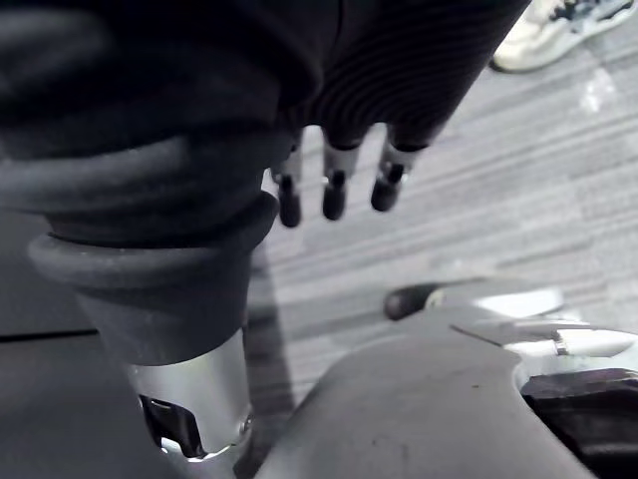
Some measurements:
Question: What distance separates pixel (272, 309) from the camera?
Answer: 25.8 inches

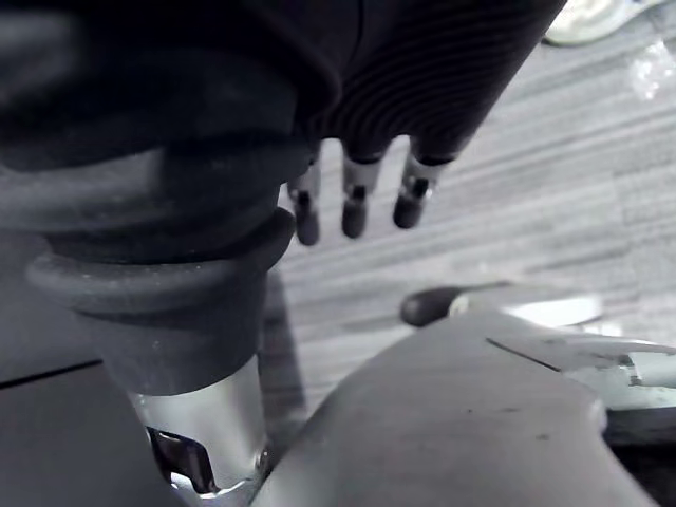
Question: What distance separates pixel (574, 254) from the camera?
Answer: 19.6 inches

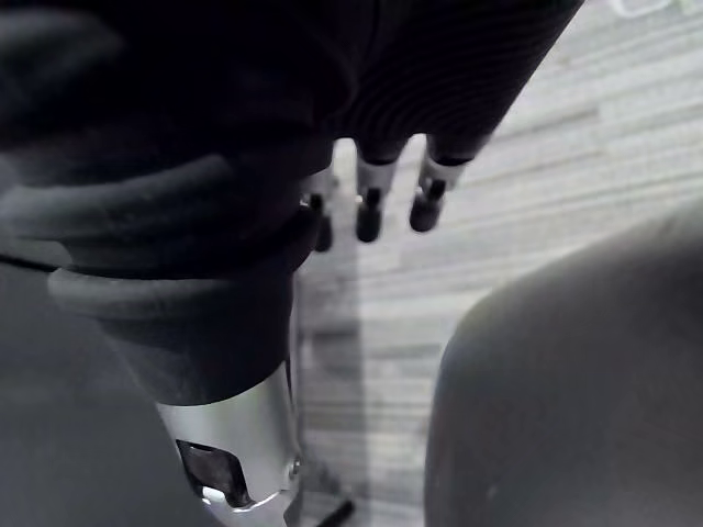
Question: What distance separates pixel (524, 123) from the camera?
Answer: 23.9 inches

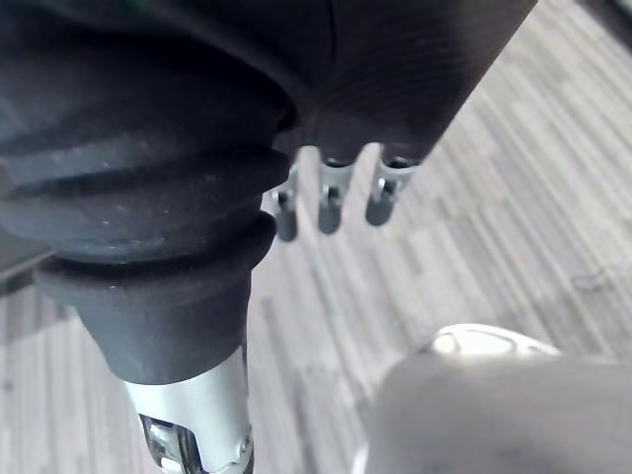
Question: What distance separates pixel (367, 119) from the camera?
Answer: 3.3 inches

